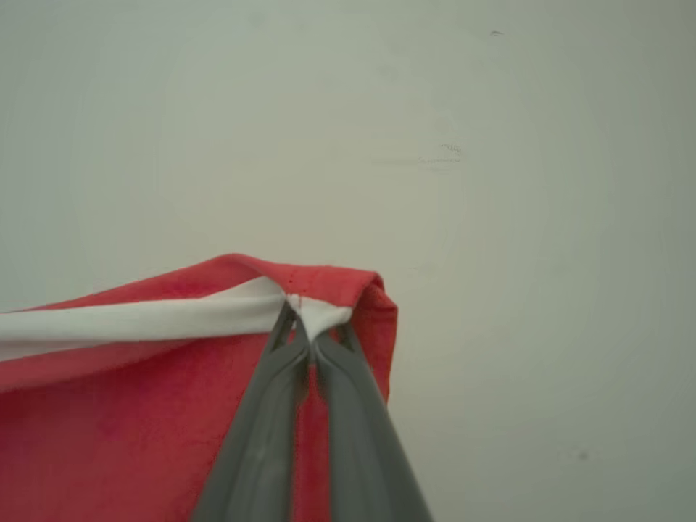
Subtracting the depth of the surface at column 597, row 119 from that of the surface at column 3, row 154 gives 6.5 cm.
In this image, the depth of the surface at column 376, row 136 is roughly 35.9 cm.
The vector from the surface at column 422, row 104 to the surface at column 376, row 136 has a length of 5.1 cm.
The estimated depth of the surface at column 527, row 152 from the camera is 31.7 cm.
From where the picture was taken, the surface at column 422, row 104 is about 34.1 cm away.
Relative to the camera, the surface at column 425, row 56 sits at a depth of 33.5 cm.
The depth at the surface at column 602, row 33 is 31.5 cm.
